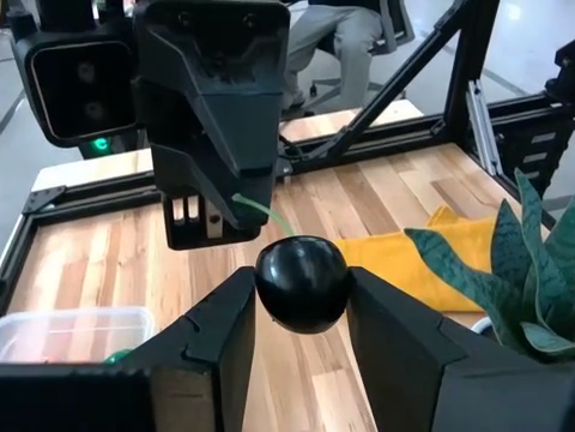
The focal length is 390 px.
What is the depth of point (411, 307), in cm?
7.9
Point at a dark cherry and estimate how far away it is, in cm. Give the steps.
Pixel: (302, 271)
Endpoints: (303, 237), (303, 333)
Size in the image = 333 − 237 = 96 px
True size ≈ 2.4 cm
Distance = focal length × true size ÷ size in the image = 390 × 2.4 ÷ 96 = 9.8 cm
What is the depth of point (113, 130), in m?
0.171
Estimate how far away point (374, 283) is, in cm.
9.3
